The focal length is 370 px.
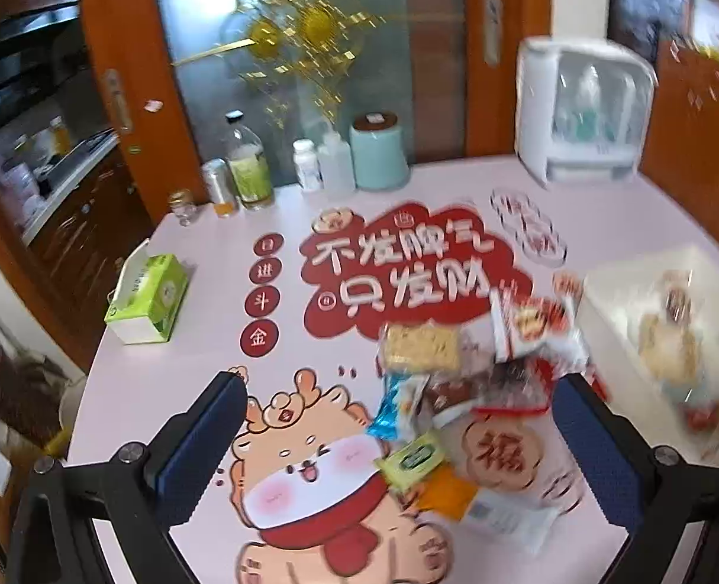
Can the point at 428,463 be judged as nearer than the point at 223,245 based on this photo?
Yes

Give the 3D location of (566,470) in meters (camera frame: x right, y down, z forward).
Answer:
(0.200, 0.183, 0.288)

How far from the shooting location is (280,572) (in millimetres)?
262

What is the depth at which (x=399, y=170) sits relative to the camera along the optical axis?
0.660m

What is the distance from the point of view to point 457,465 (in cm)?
31.9

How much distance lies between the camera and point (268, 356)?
17.49 inches

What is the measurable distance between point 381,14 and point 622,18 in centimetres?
290.9

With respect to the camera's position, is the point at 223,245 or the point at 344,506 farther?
the point at 223,245

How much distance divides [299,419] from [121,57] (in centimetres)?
75.1

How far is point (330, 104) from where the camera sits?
66.1 centimetres

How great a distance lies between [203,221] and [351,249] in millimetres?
346

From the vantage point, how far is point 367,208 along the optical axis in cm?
64.5

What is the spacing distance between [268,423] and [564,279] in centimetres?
43.6

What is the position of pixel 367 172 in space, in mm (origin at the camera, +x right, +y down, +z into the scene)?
(12, -222, 655)

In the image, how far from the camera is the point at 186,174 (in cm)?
70.1

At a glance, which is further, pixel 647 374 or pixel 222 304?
pixel 222 304

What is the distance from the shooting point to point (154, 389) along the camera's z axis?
1.392 ft
